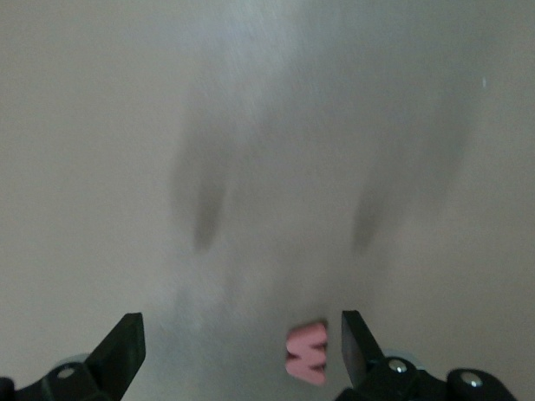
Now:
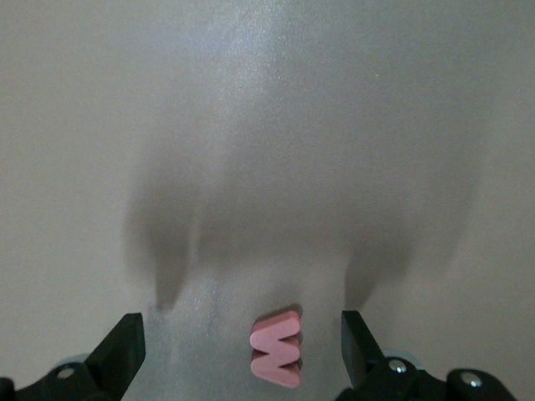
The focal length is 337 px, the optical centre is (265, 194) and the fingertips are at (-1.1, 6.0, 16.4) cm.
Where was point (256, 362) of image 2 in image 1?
[290, 363]
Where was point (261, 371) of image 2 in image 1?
[294, 371]
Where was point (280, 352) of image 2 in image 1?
[310, 357]
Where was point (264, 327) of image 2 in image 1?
[297, 336]
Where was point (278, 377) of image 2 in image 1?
[308, 376]
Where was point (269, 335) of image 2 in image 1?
[301, 342]
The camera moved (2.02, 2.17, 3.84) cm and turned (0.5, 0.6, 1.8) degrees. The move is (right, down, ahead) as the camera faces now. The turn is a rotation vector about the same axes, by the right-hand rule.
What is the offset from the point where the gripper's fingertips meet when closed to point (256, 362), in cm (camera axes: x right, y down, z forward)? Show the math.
Same point in image 1: (290, 363)
Lens distortion: small
With the camera's turn undone = (290, 363) rotated by (-0.5, -0.6, -1.8) degrees = (292, 366)
Shift in x = 292 - 256 = 36 px
Pixels from centre = 292 - 265 = 27 px
Depth = (focal length × move right - pixels from centre × move ahead) / shift = (337 × 2.02 - 27 × 3.84) / 36 = (680.74 - 103.68) / 36 = 577.06 / 36 = 16.0 cm
Right of the camera = (x - centre x) × depth / focal length = (256 - 265) × 16.0 / 337 = -0.4 cm
Down from the camera = (y - centre y) × depth / focal length = (362 - 194) × 16.0 / 337 = 8.0 cm
Offset = (right, down, depth) - fingertips = (-0.4, 8.0, 16.0) - (-1.1, 6.0, 16.4) = (0.7, 2.0, -0.4) cm
Between the fingers? no
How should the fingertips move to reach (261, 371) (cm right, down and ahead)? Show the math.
Same point in image 1: (294, 371)
Lens distortion: small
With the camera's turn undone = (294, 371) rotated by (-0.5, -0.6, -1.8) degrees = (296, 374)
Shift in x = 296 - 261 = 35 px
Pixels from centre = 296 - 265 = 31 px
Depth = (focal length × move right - pixels from centre × move ahead) / shift = (337 × 2.02 - 31 × 3.84) / 35 = (680.74 - 119.04) / 35 = 561.7 / 35 = 16.0 cm
Right of the camera = (x - centre x) × depth / focal length = (261 - 265) × 16.0 / 337 = -0.2 cm
Down from the camera = (y - centre y) × depth / focal length = (371 - 194) × 16.0 / 337 = 8.4 cm
Offset = (right, down, depth) - fingertips = (-0.2, 8.4, 16.0) - (-1.1, 6.0, 16.4) = (0.9, 2.4, -0.4) cm
Between the fingers? no
